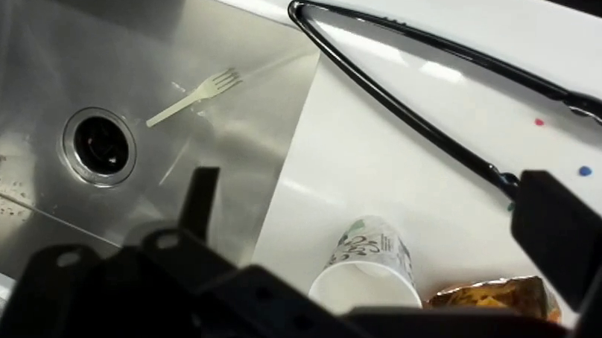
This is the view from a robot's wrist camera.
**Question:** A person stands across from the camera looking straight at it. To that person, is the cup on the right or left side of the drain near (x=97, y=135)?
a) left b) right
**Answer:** a) left

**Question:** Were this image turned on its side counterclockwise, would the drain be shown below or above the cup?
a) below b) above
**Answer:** a) below

